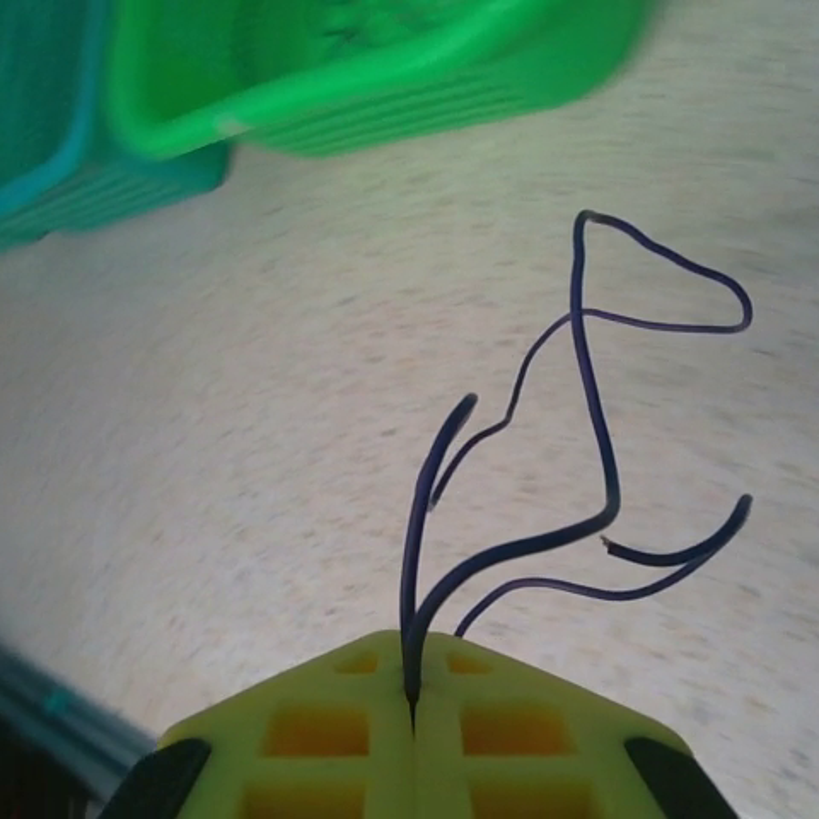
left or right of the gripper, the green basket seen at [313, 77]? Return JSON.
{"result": "left"}

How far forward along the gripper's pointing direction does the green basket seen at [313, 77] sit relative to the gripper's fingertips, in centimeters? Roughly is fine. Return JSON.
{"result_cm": 18}

